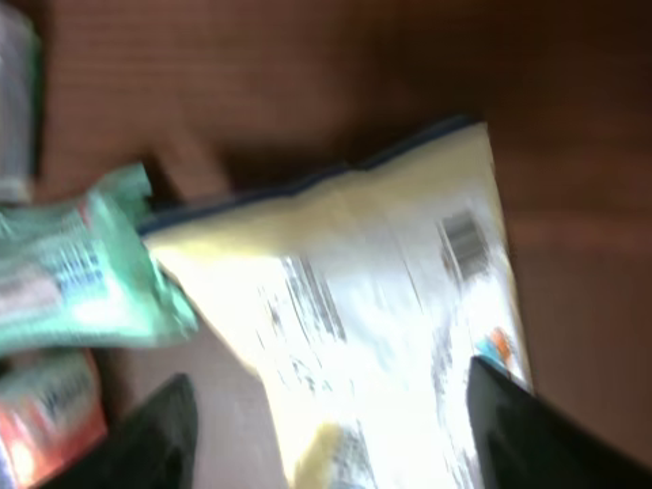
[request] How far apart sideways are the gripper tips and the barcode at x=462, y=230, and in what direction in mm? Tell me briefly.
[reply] For the barcode at x=462, y=230: 50 millimetres right.
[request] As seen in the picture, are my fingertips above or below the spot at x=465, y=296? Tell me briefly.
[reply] In the picture, the fingertips are below the spot at x=465, y=296.
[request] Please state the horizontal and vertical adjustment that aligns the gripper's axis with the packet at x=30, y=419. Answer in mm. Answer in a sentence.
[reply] Go 106 millimetres left and 55 millimetres down.
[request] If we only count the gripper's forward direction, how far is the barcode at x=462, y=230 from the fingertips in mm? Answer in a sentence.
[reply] That'd be 70 millimetres.
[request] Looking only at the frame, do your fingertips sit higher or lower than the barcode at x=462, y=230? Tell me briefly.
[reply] In the frame, the fingertips appear lower than the barcode at x=462, y=230.
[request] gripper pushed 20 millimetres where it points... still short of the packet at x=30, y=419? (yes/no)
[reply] Yes.
